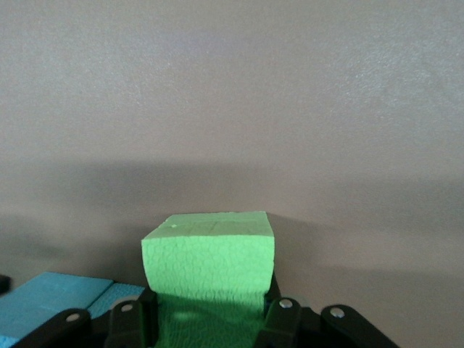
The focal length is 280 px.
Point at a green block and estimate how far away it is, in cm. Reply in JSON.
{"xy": [208, 262], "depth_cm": 11.9}
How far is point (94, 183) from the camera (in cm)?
19.4
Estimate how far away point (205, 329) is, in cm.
12.0
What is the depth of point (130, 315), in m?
0.107
